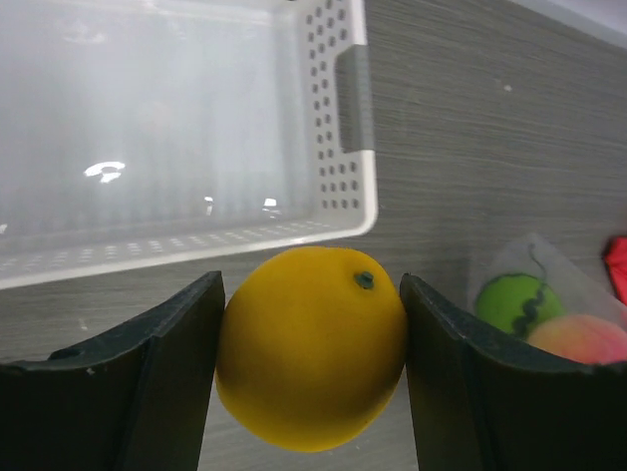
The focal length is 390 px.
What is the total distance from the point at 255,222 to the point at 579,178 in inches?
19.78

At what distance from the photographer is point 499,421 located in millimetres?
65

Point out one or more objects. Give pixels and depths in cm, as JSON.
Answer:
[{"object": "yellow toy fruit", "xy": [311, 345], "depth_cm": 10.9}, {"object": "white lattice basket", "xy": [175, 127], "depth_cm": 31.7}]

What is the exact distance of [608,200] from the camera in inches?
24.00

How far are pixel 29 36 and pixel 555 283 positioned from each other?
46.9 cm

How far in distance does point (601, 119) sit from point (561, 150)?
10.8 centimetres

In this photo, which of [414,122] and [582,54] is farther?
[582,54]

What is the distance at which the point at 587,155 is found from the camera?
22.68 inches

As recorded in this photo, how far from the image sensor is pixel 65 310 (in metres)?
0.293

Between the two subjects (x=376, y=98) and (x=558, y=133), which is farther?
(x=558, y=133)

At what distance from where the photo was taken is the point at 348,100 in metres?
0.307

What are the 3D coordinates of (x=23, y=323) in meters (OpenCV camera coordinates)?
(-0.211, 0.064, 0.281)

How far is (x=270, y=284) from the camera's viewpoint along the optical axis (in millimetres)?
123

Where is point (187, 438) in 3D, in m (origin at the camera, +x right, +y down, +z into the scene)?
(-0.034, 0.055, 0.105)

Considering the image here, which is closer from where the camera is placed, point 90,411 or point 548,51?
point 90,411

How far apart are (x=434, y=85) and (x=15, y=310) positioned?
0.443 metres

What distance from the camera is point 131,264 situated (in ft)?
0.768

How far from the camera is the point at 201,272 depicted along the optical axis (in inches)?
13.24
